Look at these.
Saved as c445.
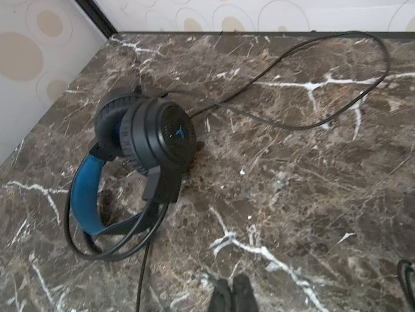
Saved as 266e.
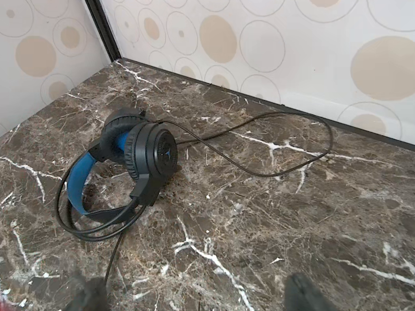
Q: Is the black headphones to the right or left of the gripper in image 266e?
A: left
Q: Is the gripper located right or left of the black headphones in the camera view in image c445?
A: right
